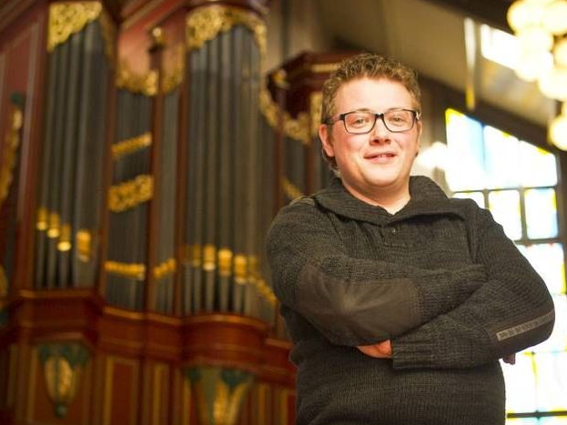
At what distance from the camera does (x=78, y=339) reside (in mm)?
6252

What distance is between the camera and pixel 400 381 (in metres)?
1.86

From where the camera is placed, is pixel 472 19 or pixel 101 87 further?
pixel 472 19

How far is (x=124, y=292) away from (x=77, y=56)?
137cm

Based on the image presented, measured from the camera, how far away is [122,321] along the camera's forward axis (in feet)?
22.4

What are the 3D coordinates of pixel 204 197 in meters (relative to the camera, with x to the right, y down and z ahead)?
(-0.47, -0.09, 7.32)

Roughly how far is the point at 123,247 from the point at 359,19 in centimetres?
460

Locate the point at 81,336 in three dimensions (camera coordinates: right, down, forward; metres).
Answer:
(-1.03, 0.63, 6.27)

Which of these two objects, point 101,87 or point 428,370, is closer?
point 428,370

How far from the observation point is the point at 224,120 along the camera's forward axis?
757cm

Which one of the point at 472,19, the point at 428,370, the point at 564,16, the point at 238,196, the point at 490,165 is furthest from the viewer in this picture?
the point at 490,165

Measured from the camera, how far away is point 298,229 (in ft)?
6.61

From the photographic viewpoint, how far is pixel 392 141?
2.04 meters

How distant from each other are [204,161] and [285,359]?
133 cm

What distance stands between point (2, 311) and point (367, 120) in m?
4.67

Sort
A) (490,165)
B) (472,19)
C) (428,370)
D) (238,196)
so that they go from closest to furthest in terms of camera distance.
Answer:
(428,370) → (238,196) → (472,19) → (490,165)

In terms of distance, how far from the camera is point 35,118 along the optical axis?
22.3 ft

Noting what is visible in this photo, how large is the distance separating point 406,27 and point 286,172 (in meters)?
2.85

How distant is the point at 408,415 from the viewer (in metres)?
1.82

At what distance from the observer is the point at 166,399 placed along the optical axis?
6.93 meters

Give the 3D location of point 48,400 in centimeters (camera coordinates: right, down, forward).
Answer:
(-117, 94, 618)

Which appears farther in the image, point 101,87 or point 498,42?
point 498,42

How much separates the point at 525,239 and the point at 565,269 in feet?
1.58
